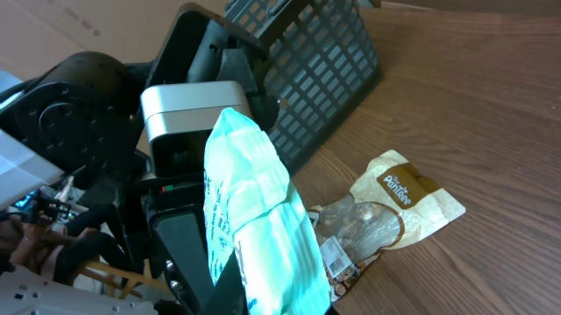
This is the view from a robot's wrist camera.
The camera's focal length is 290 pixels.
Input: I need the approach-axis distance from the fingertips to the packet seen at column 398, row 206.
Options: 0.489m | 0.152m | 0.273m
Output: 0.273m
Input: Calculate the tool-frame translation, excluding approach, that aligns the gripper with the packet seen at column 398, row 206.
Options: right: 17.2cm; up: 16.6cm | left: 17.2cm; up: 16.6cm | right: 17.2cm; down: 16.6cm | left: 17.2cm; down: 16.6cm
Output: right: 17.2cm; down: 16.6cm
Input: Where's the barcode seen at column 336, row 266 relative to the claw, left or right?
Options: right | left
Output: right
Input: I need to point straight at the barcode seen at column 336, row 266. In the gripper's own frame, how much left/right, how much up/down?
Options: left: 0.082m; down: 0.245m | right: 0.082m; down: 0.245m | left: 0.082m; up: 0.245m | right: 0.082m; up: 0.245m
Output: right: 0.082m; down: 0.245m
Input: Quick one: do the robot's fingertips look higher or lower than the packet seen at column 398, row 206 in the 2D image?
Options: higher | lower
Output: lower
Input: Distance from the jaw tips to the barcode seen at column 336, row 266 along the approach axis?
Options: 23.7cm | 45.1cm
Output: 23.7cm
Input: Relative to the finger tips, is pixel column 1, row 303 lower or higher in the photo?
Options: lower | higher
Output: lower
